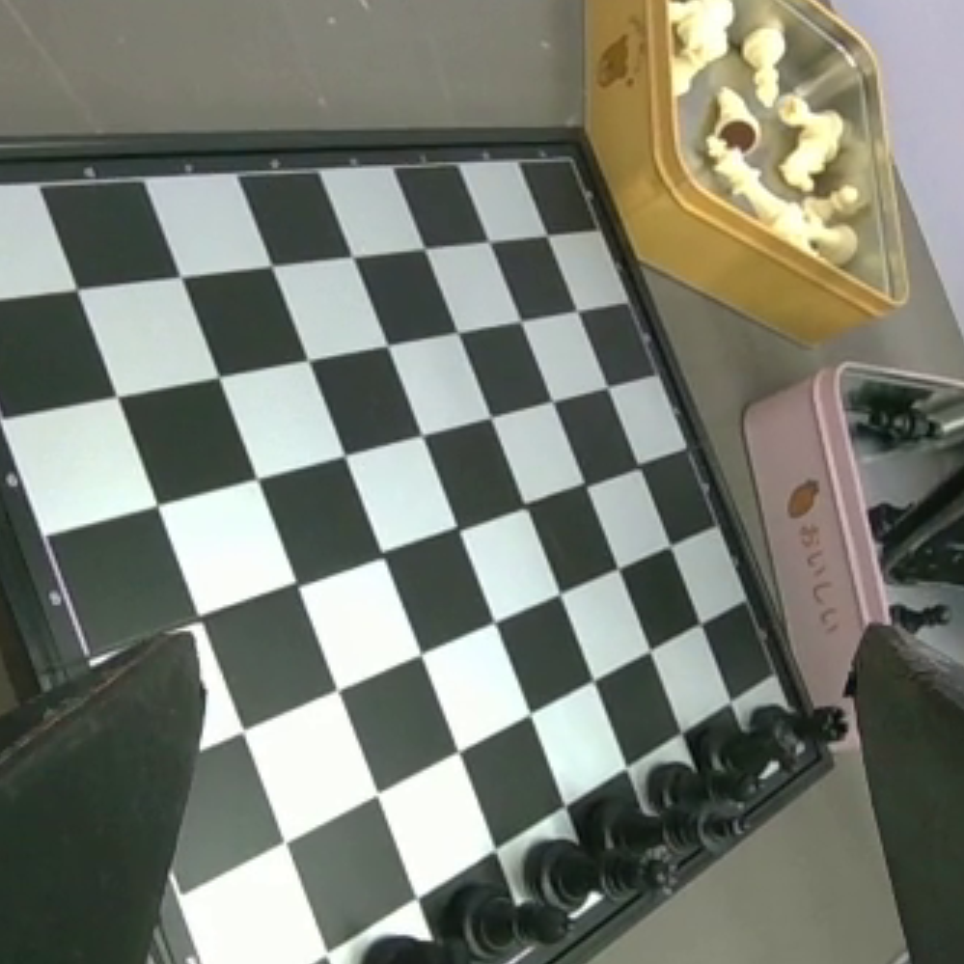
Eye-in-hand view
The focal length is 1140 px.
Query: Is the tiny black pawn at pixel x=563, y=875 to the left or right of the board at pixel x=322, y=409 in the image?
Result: Right
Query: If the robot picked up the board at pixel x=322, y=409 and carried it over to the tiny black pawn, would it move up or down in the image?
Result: Down
